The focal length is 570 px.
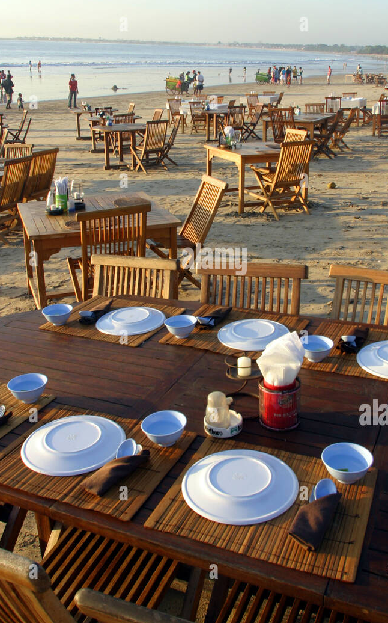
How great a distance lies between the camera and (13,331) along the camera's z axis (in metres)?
2.84

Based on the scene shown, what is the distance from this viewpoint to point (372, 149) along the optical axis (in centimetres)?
1324

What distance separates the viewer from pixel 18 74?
46349mm

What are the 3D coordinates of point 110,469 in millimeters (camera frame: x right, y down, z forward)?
(-250, 472, 1725)

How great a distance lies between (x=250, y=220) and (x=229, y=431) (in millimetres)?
6439

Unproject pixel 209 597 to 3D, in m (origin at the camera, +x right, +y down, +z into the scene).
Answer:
(0.07, 1.20, 2.44)

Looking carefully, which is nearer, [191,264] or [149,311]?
[149,311]

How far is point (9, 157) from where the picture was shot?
28.2ft

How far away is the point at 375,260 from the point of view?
626cm

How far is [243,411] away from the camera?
207 centimetres

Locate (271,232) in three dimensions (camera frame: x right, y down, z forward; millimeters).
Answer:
(1031, -1055, 7488)

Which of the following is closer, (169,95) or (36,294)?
(36,294)

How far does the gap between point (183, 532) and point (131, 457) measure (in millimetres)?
329

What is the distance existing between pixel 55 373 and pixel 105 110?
1273 centimetres

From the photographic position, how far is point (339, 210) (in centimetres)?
840

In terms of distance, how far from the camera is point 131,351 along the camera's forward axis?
2.56 meters

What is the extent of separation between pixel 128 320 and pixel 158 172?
8877mm

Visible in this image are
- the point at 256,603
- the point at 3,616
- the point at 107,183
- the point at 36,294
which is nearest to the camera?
the point at 3,616

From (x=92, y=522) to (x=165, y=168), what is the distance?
34.6 feet

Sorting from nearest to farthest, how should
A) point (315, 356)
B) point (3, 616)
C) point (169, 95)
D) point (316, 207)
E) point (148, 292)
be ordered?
point (3, 616) → point (315, 356) → point (148, 292) → point (316, 207) → point (169, 95)

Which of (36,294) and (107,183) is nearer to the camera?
(36,294)

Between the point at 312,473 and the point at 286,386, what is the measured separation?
29cm

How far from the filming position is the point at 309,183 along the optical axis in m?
10.2
